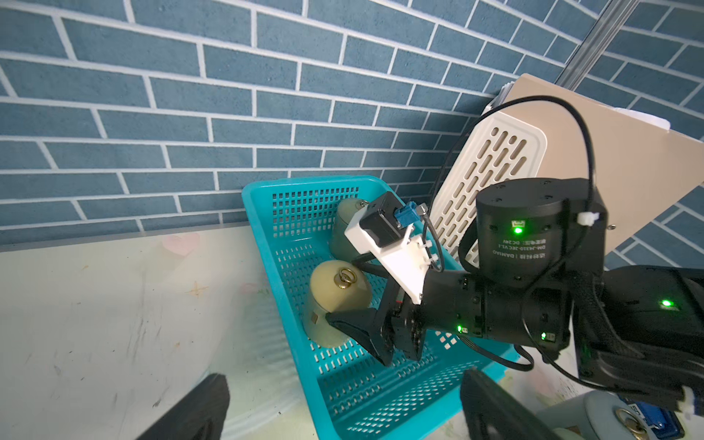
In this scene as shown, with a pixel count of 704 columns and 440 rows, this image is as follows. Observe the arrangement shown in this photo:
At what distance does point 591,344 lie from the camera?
0.15 meters

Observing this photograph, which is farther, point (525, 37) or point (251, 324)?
point (525, 37)

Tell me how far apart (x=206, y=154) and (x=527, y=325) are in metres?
0.44

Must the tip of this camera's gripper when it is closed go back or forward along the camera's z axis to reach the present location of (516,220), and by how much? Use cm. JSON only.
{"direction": "forward", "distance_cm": 5.1}

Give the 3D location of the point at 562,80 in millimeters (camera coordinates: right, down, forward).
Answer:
(506, -336, 569)

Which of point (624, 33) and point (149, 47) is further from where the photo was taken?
point (624, 33)

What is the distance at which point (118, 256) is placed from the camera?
1.188 feet

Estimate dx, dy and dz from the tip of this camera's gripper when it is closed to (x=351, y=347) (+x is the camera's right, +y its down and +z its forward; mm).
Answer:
(10, 99, 255)

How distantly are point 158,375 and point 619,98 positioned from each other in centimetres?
92.7

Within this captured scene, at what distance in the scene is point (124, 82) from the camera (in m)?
0.29

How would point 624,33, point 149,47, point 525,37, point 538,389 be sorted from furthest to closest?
point 624,33, point 525,37, point 538,389, point 149,47

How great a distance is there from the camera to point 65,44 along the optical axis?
0.835 feet

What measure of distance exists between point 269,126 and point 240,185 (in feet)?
0.38

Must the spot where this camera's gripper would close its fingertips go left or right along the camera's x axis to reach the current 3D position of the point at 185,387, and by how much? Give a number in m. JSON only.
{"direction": "left", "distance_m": 0.179}

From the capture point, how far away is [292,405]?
11.32 inches

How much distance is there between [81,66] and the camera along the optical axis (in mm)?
270

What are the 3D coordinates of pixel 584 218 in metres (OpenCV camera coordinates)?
(0.129, -0.008, 0.131)

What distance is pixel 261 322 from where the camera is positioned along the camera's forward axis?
1.135ft

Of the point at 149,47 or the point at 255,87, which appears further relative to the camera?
the point at 255,87

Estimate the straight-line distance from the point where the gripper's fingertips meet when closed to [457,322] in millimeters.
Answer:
129

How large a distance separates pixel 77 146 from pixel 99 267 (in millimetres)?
152

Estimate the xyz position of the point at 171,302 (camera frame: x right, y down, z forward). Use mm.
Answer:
(-237, 87, 337)

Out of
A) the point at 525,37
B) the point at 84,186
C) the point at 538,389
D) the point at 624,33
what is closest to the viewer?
the point at 84,186

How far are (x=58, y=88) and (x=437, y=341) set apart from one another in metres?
0.56

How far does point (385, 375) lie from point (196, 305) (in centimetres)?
27.5

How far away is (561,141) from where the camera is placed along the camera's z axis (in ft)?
0.99

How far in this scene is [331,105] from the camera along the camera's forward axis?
40.8 centimetres
